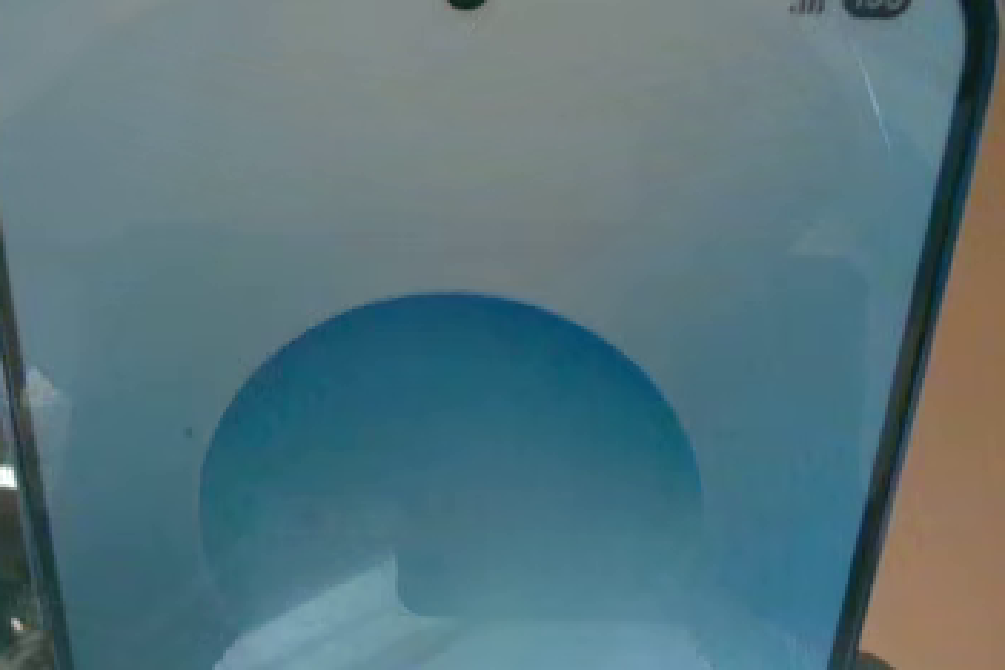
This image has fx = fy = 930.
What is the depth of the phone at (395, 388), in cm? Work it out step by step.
Real span ≈ 7.4 cm
Endpoints: (4, 383), (912, 395)
Apparent span = √((912 - 4)² + (395 - 383)²) = 908 px
Depth = focal length × real span / apparent span = 930 × 7.4 / 908 = 7.6 cm
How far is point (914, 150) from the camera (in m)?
0.07
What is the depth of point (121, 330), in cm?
7.4
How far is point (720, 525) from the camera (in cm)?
7.9
